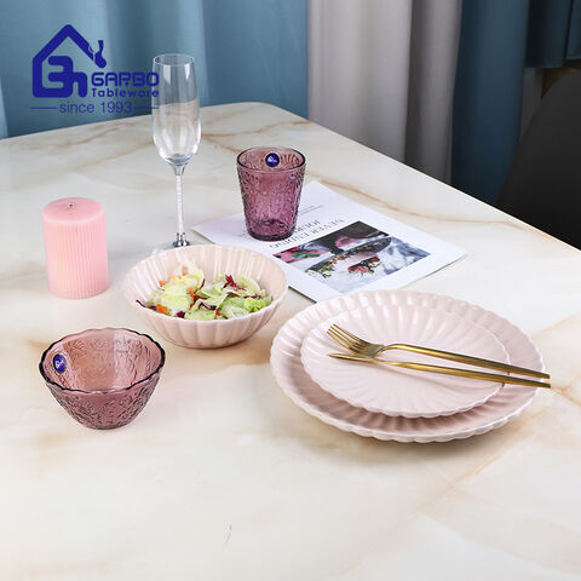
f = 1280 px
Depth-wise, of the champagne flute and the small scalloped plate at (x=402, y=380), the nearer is the small scalloped plate.
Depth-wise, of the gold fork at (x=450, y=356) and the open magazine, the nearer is the gold fork.
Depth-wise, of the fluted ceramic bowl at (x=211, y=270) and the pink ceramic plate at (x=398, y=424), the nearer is the pink ceramic plate.
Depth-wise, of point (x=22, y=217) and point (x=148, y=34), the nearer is point (x=22, y=217).
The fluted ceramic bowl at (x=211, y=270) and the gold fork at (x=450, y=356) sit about 0.31 meters from each other.
